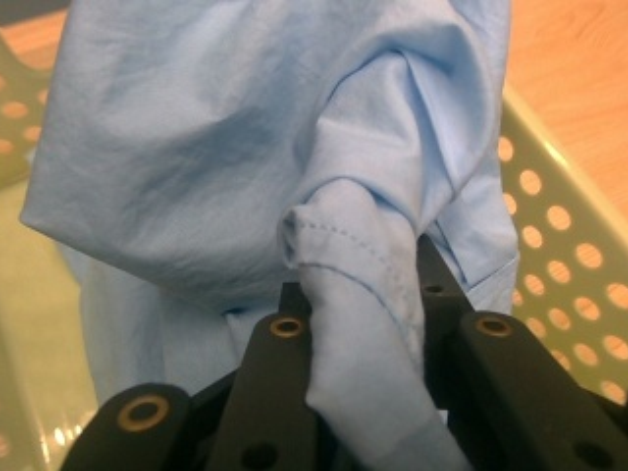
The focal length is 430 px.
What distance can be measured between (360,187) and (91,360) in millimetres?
150

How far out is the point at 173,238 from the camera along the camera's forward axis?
118 mm

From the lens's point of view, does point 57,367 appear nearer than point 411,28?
No

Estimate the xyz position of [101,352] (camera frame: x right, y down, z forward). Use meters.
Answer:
(-0.087, 0.048, 0.174)

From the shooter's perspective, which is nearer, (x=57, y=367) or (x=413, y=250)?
(x=413, y=250)

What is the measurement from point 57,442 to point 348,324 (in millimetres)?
161

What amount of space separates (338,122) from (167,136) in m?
0.04

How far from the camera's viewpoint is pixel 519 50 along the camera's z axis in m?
0.26

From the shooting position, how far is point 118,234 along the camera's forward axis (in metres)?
0.11

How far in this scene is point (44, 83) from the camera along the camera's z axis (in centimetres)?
17.4

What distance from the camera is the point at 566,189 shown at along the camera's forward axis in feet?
0.43

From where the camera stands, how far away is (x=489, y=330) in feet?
0.24

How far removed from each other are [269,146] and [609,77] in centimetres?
25.3

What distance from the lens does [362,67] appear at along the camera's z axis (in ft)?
0.31

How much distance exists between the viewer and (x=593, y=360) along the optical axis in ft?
0.49

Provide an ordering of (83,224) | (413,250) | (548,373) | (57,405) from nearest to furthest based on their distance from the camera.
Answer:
1. (548,373)
2. (413,250)
3. (83,224)
4. (57,405)

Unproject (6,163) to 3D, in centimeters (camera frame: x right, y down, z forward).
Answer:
(-13.9, -3.3, 19.3)

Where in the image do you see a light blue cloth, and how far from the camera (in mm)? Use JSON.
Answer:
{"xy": [230, 148], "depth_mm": 110}
